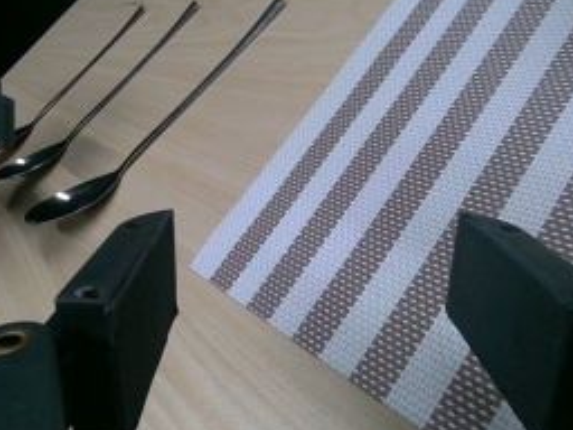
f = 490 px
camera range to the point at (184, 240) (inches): 7.8
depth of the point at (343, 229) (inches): 6.2
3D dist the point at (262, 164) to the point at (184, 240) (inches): 1.8
